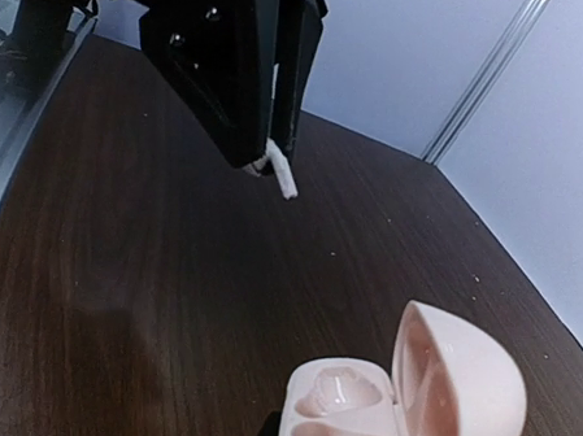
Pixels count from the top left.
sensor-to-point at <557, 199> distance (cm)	65.6
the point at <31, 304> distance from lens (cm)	21.7
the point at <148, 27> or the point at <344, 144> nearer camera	point at <148, 27>
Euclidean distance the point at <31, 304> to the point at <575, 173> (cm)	76.1
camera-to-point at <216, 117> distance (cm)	16.9
